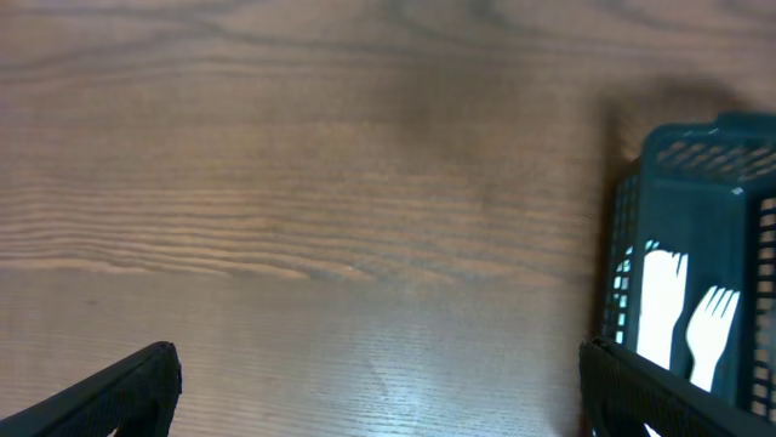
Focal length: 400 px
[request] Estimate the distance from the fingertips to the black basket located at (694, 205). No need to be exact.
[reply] 33 cm
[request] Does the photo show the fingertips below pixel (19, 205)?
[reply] yes
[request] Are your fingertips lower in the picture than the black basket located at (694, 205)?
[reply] yes
